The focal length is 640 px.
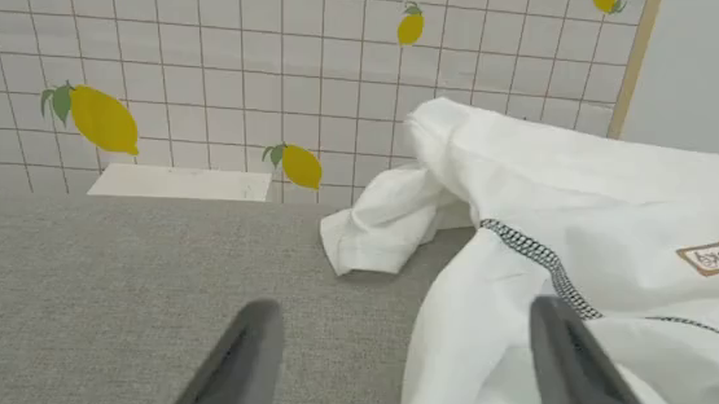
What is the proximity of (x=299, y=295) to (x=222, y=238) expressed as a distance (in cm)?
6.7

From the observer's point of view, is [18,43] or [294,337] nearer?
[294,337]

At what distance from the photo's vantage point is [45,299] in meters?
0.264

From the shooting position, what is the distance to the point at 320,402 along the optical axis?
22.0 centimetres

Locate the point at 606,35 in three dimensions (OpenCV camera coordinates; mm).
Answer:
(309, -208, 809)

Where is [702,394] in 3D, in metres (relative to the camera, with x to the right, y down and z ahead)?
(0.117, 0.065, 0.205)

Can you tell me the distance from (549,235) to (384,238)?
7.5 cm

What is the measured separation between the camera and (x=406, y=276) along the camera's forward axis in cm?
29.8

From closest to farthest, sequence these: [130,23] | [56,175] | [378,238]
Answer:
[378,238]
[130,23]
[56,175]

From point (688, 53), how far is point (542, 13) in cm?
34.3

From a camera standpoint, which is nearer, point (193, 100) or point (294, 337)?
point (294, 337)

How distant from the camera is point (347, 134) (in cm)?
86.7

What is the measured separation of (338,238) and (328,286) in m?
0.029

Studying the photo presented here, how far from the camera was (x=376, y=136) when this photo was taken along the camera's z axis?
0.869 m

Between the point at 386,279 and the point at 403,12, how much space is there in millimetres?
568

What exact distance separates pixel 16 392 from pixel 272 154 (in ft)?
2.226

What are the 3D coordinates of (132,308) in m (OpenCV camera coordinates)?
(-0.094, 0.044, 0.263)

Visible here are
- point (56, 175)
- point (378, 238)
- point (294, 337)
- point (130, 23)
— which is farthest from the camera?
point (56, 175)

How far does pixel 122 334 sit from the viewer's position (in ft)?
0.808

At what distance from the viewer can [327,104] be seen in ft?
2.783

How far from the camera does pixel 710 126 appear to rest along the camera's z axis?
41.18 inches

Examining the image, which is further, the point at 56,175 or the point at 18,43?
the point at 56,175

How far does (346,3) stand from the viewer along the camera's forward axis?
2.592ft
